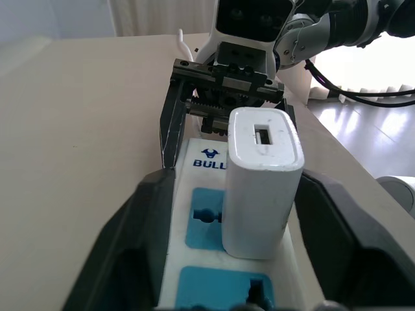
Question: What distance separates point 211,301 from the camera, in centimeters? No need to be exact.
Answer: I'd estimate 9 centimeters.

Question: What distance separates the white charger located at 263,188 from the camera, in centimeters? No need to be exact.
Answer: I'd estimate 8 centimeters.

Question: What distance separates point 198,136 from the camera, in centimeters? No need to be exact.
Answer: I'd estimate 23 centimeters.

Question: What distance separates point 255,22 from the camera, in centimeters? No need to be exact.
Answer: I'd estimate 15 centimeters.

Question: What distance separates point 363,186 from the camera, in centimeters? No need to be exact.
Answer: I'd estimate 19 centimeters.

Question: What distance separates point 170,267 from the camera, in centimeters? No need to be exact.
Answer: I'd estimate 9 centimeters.

